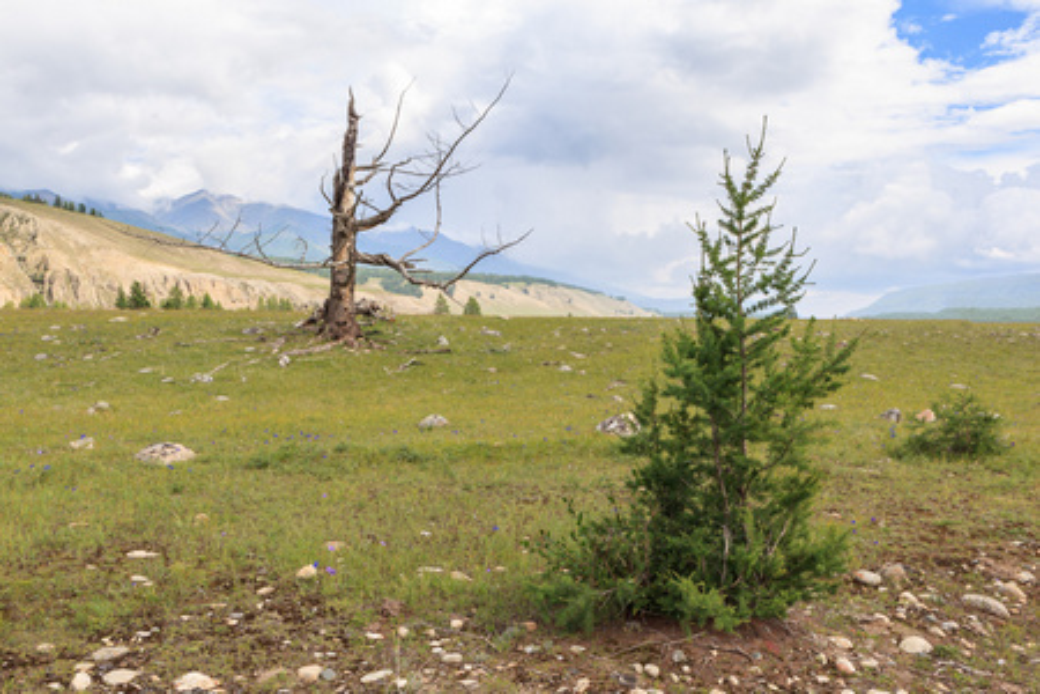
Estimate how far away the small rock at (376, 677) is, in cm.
456.2
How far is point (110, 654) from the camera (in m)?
4.855
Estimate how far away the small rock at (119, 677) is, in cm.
450.4
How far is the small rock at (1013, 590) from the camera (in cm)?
631.2
